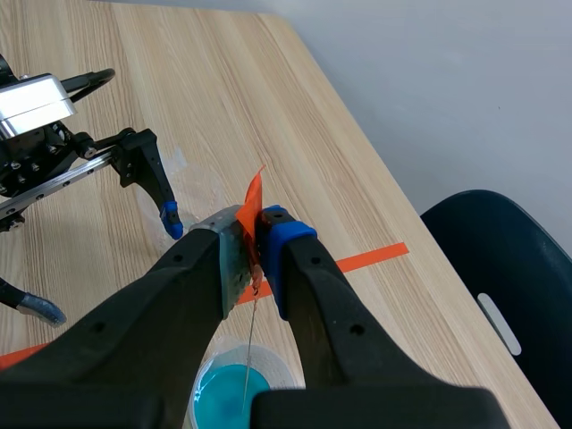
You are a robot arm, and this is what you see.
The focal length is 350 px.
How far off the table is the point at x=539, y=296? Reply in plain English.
It's 3.5 cm up.
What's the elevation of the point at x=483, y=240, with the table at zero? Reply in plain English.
Its height is 1.8 cm.
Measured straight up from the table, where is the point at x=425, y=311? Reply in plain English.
It's 0.0 cm up.
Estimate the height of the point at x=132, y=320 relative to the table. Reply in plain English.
Its height is 35.5 cm.
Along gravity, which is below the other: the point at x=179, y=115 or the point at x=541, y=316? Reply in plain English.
It's the point at x=179, y=115.
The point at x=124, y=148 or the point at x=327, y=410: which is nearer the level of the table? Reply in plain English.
It's the point at x=124, y=148.
